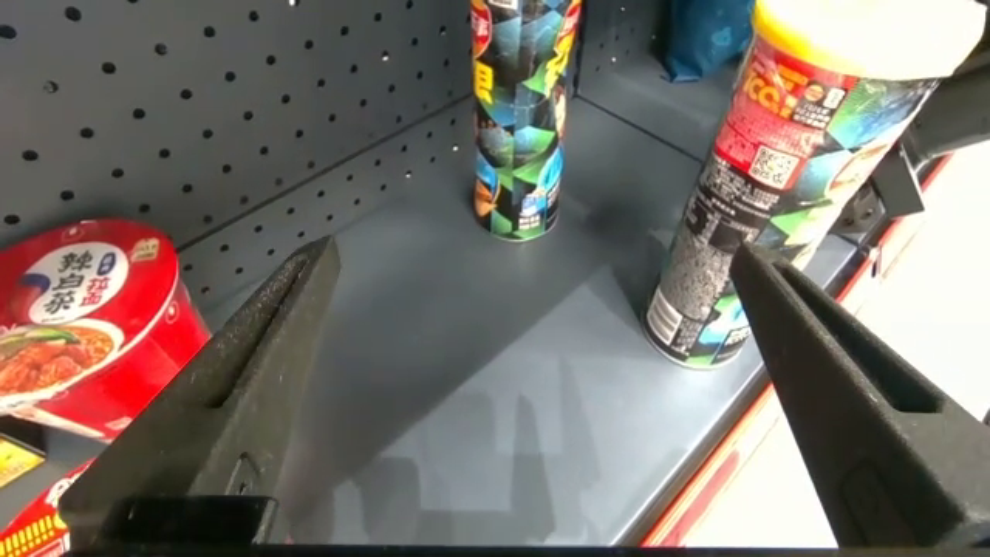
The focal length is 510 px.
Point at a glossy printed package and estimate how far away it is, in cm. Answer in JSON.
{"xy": [523, 30], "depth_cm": 26.5}
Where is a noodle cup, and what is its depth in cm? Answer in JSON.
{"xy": [104, 331], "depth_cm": 21.4}
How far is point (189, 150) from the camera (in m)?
0.284
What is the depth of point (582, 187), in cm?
43.0
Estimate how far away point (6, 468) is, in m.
0.268
